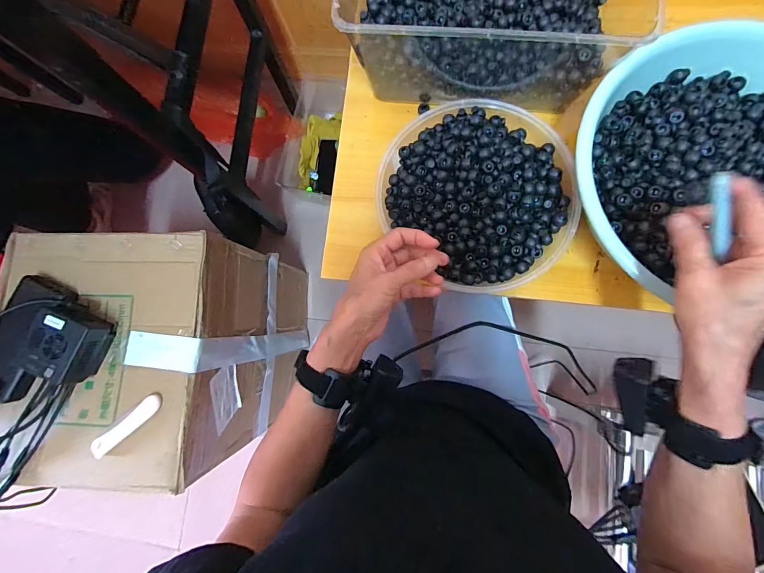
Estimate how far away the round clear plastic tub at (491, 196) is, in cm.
42.7
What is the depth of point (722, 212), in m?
0.252
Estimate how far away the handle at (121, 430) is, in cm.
44.8
